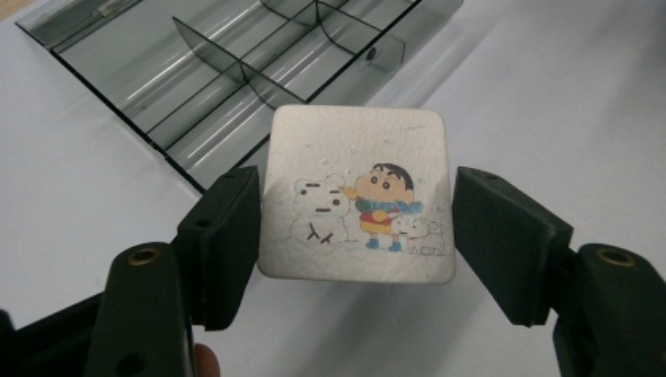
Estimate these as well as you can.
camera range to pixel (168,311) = 53 mm.
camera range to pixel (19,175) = 184 mm.
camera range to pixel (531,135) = 171 mm.
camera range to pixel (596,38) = 197 mm.
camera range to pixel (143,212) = 167 mm.
